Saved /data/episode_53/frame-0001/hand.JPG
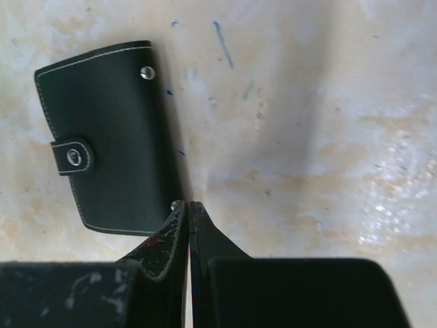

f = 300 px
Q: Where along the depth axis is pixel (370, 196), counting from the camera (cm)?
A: 14.2 centimetres
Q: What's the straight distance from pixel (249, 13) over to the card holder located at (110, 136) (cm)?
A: 9.4 centimetres
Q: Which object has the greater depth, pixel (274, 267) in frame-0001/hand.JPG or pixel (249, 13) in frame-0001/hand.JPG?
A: pixel (249, 13) in frame-0001/hand.JPG
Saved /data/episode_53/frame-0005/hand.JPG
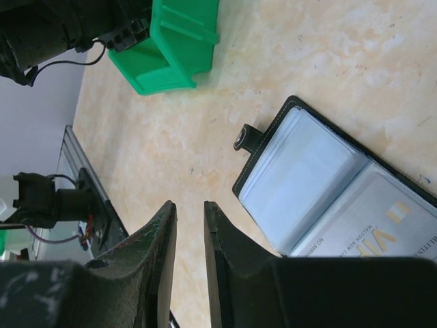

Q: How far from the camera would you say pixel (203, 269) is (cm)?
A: 31.5 centimetres
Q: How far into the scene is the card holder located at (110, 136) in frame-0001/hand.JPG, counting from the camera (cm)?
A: 15.7 centimetres
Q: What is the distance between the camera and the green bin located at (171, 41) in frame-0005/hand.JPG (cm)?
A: 28.2 centimetres
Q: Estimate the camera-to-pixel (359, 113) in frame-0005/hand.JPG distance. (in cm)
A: 20.5 centimetres
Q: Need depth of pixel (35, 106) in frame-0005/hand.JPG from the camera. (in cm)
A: 70.4 centimetres
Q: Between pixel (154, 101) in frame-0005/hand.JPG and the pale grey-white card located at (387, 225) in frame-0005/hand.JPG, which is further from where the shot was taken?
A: pixel (154, 101) in frame-0005/hand.JPG
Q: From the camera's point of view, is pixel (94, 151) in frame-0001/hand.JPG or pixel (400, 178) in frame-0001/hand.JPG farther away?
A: pixel (94, 151) in frame-0001/hand.JPG
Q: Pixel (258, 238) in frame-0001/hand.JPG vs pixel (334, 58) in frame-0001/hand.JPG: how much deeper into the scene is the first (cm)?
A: 3.4 centimetres
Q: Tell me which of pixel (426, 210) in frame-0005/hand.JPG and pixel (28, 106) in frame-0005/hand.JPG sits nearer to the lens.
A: pixel (426, 210) in frame-0005/hand.JPG
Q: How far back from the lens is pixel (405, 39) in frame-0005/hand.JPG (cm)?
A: 18.8 centimetres
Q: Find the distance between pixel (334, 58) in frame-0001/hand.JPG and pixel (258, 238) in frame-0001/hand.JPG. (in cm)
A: 9.8 centimetres
